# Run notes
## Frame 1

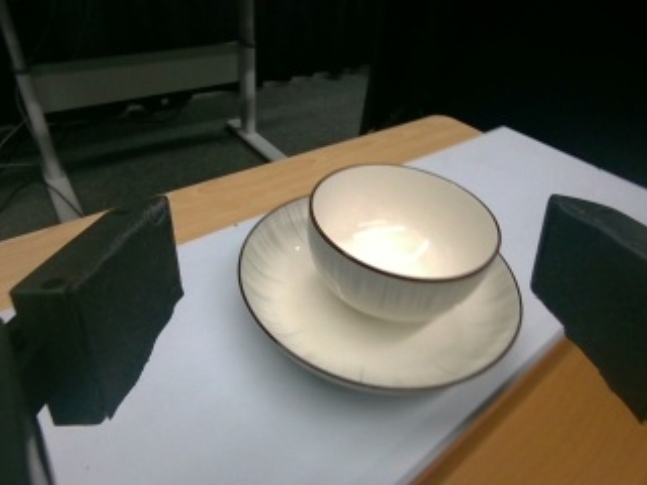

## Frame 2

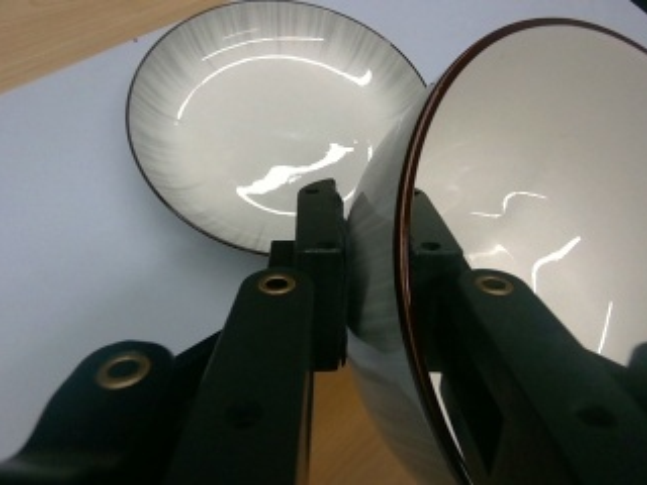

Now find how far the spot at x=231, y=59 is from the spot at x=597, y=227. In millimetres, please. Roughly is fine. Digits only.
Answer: 245
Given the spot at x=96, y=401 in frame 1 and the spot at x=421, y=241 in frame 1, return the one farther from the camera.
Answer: spot at x=421, y=241 in frame 1
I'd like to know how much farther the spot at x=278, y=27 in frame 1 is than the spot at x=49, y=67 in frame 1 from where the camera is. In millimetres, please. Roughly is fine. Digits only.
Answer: 836
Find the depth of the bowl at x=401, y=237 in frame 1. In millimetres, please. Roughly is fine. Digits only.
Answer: 314
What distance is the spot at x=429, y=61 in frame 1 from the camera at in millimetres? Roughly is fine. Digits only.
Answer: 1155
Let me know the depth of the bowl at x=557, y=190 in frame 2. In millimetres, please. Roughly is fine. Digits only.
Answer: 121
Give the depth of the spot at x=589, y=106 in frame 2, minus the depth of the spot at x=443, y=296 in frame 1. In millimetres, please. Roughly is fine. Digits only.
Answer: -125
